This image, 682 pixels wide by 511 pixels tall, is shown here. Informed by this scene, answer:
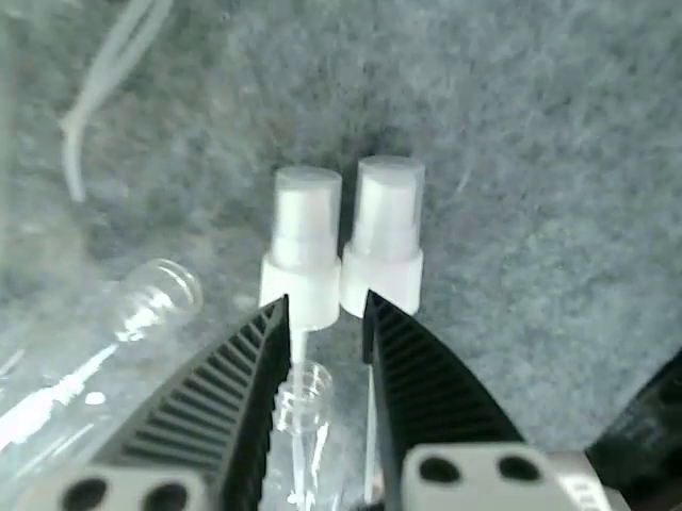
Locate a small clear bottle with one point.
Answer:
[308, 393]

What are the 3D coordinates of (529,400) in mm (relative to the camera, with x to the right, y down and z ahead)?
(67, 50, 171)

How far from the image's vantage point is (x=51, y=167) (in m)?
0.133

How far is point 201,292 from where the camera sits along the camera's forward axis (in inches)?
5.96

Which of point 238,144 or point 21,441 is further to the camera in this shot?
point 21,441

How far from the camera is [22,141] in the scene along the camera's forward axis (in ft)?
0.425

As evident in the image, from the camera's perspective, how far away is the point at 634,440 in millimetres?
175

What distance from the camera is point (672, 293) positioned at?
15.1 cm

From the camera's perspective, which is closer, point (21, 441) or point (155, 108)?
point (155, 108)

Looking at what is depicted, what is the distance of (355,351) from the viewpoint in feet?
0.529

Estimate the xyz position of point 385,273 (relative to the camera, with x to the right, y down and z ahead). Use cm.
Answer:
(1.2, 0.3, 13.1)

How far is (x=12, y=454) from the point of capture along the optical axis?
0.185m

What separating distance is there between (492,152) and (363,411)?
0.329 ft

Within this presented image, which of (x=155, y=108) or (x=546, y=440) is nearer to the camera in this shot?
(x=155, y=108)

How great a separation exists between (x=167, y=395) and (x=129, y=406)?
0.094m

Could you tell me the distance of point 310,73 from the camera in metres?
0.121

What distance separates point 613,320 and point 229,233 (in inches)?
4.91

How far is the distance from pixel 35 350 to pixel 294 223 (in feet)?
0.350
